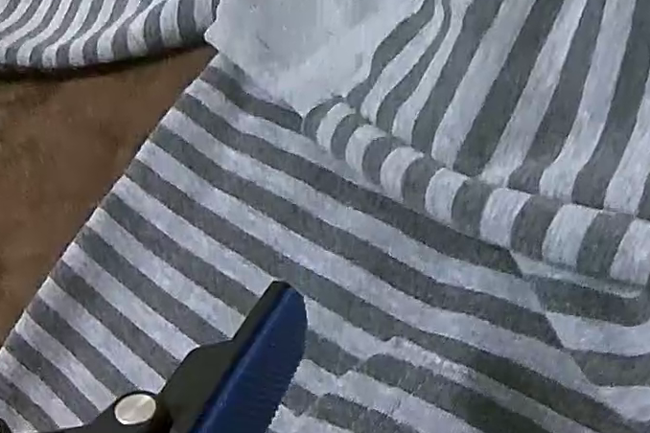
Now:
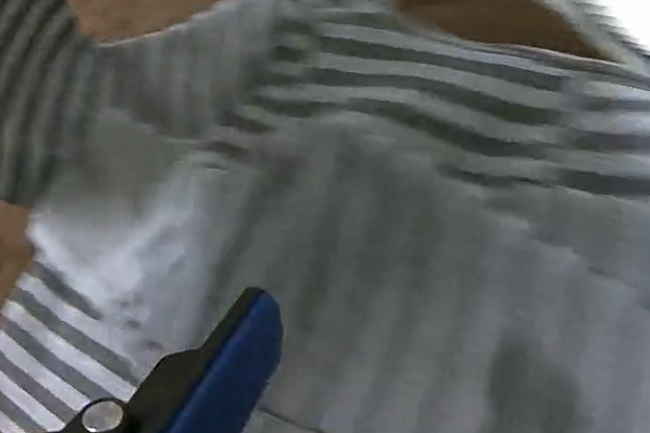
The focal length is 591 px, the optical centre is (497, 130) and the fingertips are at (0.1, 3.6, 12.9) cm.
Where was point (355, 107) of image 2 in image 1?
out of view
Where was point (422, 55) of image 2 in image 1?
out of view
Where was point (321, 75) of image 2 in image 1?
out of view
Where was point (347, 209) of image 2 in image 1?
out of view
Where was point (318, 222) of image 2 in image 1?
[632, 3]
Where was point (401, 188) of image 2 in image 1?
out of view
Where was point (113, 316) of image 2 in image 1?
[318, 118]
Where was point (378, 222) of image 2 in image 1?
out of view
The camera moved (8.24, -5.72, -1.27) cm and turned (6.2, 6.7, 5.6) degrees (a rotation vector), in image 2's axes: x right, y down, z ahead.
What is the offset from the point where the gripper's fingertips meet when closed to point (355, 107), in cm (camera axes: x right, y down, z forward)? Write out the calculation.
Match in image 1: out of view, so can't triangulate
Estimated depth ≈ 24.9 cm
Right of the camera = (x − centre x) × depth / focal length = (355 − 497) × 24.9 / 591 = -6.0 cm
Down from the camera = (y − centre y) × depth / focal length = (107 − 130) × 24.9 / 591 = -1.0 cm
Offset = (right, down, depth) − fingertips = (-6.0, -1.0, 24.9) − (0.1, 3.6, 12.9) = (-6.1, -4.6, 12.0) cm
Between the fingers? no
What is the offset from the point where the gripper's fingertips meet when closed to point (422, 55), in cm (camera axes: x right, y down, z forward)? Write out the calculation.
Match in image 1: out of view, so can't triangulate
Estimated depth ≈ 27.2 cm
Right of the camera = (x − centre x) × depth / focal length = (422 − 497) × 27.2 / 591 = -3.5 cm
Down from the camera = (y − centre y) × depth / focal length = (55 − 130) × 27.2 / 591 = -3.5 cm
Offset = (right, down, depth) − fingertips = (-3.5, -3.5, 27.2) − (0.1, 3.6, 12.9) = (-3.6, -7.1, 14.3) cm
Between the fingers? no
